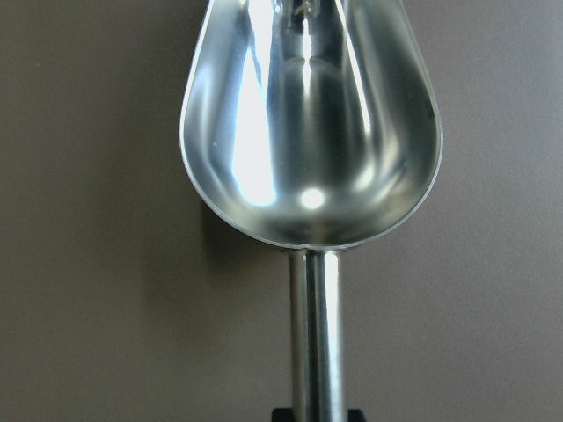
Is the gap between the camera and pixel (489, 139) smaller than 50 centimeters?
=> yes
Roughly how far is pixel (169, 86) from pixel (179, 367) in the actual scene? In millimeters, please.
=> 128 millimeters
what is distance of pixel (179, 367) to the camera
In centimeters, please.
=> 17.9 centimeters
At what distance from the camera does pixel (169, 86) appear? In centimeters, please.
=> 19.0 centimeters
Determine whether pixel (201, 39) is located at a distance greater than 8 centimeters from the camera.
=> yes
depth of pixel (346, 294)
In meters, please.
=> 0.183 meters
